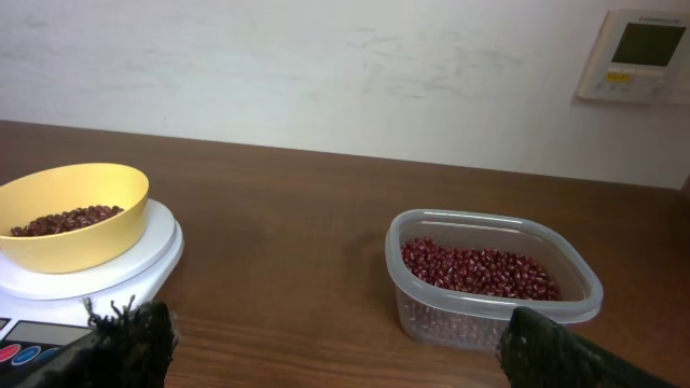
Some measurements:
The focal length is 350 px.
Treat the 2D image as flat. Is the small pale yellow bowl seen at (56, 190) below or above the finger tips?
above

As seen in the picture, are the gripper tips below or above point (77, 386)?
above

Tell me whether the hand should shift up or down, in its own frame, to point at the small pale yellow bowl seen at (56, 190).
down

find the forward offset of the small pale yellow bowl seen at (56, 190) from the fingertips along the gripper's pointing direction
22.5 cm

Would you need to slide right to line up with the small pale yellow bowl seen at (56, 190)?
no

